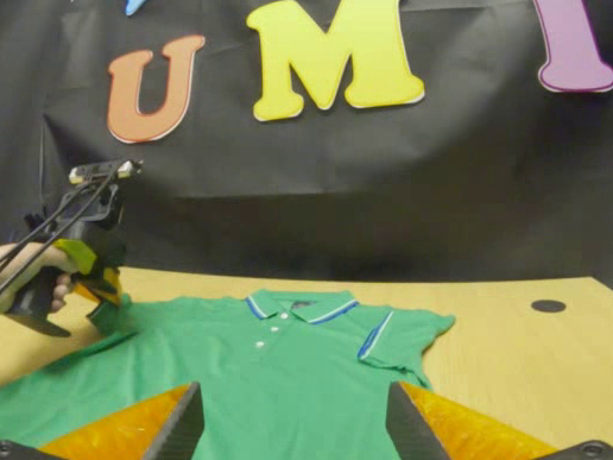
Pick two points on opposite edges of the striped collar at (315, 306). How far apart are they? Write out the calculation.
Physical size ≈ 15.5 cm
Edges: (248, 305), (352, 308)
Apparent size = √((352 - 248)² + (308 - 305)²) = 104 px
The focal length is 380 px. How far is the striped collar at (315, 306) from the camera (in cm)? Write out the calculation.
Depth = focal length · physical size / apparent size = 380 · 15.5 / 104 = 56.6 cm
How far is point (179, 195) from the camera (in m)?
0.832
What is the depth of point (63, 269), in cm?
35.9
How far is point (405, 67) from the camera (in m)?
0.629
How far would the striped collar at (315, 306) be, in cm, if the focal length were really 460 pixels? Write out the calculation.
Depth = focal length · physical size / apparent size = 460 · 15.5 / 104 = 68.6 cm
